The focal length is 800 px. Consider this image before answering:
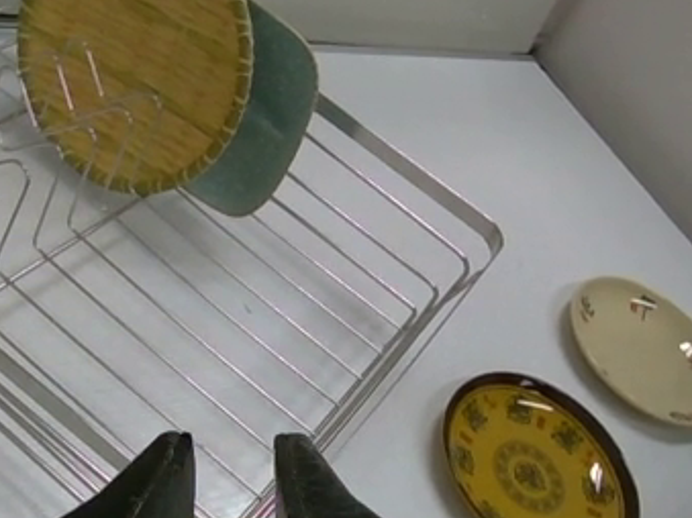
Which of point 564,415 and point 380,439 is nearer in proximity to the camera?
point 380,439

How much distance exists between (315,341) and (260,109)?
158 mm

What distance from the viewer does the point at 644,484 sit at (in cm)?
59.0

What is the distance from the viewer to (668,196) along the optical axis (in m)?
0.927

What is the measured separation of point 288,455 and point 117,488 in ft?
0.098

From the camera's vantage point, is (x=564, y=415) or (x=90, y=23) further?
(x=564, y=415)

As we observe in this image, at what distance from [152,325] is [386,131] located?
1.149 ft

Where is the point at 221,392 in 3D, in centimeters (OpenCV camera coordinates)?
(-7.7, 8.3, 48.7)

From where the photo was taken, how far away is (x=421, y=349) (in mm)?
584

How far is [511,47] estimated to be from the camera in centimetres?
103.4

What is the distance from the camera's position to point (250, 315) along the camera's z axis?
1.775ft

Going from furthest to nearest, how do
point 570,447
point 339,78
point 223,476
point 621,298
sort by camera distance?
1. point 339,78
2. point 621,298
3. point 570,447
4. point 223,476

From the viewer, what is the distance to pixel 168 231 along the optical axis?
565 mm

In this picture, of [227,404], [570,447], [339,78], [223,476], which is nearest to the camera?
[223,476]

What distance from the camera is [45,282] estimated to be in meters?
0.489

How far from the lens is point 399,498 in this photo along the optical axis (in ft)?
1.607

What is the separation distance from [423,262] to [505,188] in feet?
0.555

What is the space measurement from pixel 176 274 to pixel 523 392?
0.262m

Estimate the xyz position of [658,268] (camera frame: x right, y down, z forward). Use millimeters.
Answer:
(297, 11, 801)

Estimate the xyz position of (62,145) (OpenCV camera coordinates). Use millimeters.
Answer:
(-197, -79, 549)

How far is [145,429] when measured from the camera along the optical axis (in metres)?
0.445

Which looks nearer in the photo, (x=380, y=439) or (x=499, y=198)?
(x=380, y=439)

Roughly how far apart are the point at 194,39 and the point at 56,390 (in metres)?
0.229
